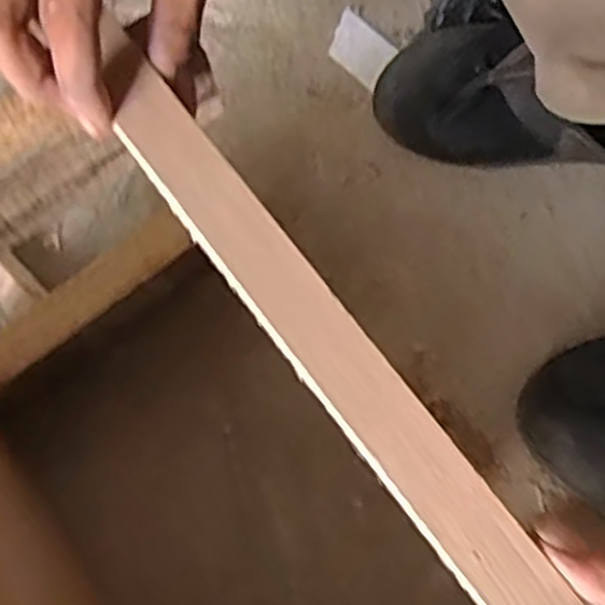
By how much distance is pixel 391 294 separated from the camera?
0.529 meters

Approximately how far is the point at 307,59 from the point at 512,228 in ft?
0.654

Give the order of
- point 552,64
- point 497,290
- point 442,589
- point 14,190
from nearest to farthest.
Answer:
point 14,190, point 552,64, point 442,589, point 497,290

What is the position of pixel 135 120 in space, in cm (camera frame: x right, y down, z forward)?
(-6.3, -7.0, 30.1)

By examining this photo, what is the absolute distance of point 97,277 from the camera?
482mm

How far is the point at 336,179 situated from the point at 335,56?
0.099m

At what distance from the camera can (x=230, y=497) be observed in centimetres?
48.9

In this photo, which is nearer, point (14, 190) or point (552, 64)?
point (14, 190)

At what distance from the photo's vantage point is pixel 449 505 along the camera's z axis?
0.266 m

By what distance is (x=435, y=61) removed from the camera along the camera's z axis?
540mm

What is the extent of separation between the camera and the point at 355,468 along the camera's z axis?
1.636 feet

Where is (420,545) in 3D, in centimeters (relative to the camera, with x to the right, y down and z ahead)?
(7.1, 14.3, 48.4)

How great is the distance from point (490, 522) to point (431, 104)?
0.337m

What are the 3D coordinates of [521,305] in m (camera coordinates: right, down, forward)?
(0.145, 0.002, 0.518)

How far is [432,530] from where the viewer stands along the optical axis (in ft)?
0.873

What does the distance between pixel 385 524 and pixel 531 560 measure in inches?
9.07

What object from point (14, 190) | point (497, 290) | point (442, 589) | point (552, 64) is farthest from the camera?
point (497, 290)

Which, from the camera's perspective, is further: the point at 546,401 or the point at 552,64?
the point at 546,401

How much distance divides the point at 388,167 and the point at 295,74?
0.103 meters

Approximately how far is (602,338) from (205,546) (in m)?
0.267

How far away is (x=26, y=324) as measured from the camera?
473 millimetres

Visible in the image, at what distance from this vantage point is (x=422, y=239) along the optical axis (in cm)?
54.1

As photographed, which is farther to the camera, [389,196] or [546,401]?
[389,196]
